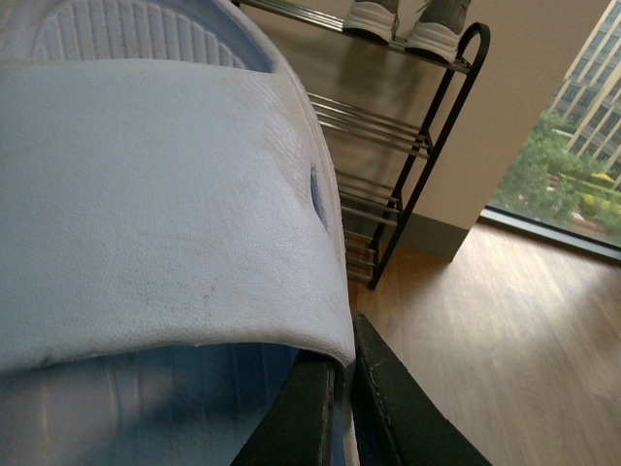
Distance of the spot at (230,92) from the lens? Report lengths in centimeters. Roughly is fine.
It's 9 cm away.
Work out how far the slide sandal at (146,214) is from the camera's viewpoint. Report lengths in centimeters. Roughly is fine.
7 cm or so.
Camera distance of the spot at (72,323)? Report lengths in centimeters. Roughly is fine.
6 cm from the camera.
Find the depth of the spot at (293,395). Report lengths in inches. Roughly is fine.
Depth: 3 in.
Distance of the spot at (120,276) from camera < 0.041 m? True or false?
False.
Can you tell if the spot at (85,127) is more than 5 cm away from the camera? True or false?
True.
